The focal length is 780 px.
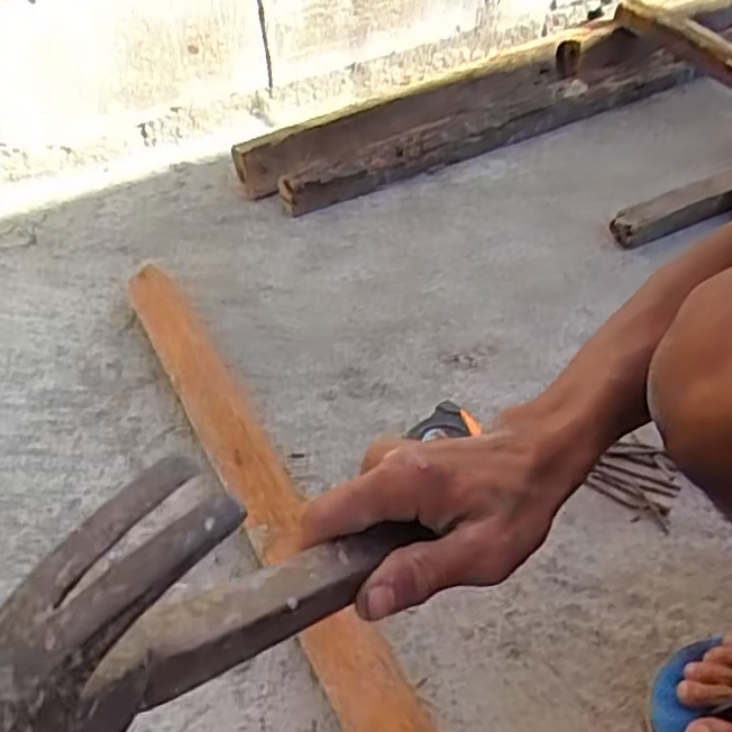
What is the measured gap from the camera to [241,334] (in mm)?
889

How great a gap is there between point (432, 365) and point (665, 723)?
40.6 cm

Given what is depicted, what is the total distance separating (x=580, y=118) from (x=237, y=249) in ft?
1.92

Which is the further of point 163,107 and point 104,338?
point 163,107

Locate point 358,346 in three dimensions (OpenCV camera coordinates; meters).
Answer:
(-0.008, -0.022, 0.870)

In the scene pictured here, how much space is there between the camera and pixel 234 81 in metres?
1.19

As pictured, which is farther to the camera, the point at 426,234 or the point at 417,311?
the point at 426,234

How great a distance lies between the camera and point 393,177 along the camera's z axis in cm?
108.5

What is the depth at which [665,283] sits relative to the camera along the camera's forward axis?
43.8 cm

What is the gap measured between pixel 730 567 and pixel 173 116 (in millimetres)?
955

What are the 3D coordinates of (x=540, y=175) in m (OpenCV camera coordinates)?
(0.247, -0.269, 1.103)

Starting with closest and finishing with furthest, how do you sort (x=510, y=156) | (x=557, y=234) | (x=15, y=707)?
1. (x=15, y=707)
2. (x=557, y=234)
3. (x=510, y=156)

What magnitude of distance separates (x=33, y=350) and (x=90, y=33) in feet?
1.54

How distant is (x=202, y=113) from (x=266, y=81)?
0.12 metres

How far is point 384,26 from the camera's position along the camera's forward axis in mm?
1252

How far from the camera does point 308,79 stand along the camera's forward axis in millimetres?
1240

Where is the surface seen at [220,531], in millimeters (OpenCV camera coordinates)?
(-36, 41, 192)

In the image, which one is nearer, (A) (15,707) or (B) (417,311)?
(A) (15,707)

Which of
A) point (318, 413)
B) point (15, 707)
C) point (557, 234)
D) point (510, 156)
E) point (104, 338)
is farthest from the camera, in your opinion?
point (510, 156)

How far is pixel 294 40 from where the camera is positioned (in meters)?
1.20

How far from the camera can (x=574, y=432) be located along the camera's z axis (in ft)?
1.20

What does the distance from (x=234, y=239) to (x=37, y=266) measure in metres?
0.25

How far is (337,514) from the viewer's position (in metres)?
0.31
